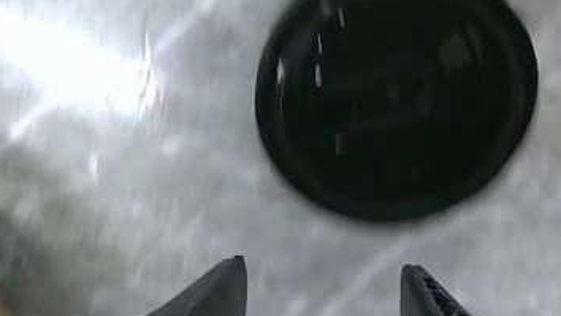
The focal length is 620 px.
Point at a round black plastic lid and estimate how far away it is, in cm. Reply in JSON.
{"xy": [400, 78], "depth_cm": 20.8}
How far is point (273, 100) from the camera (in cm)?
19.4
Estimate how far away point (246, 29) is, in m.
0.212
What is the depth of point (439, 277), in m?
0.273
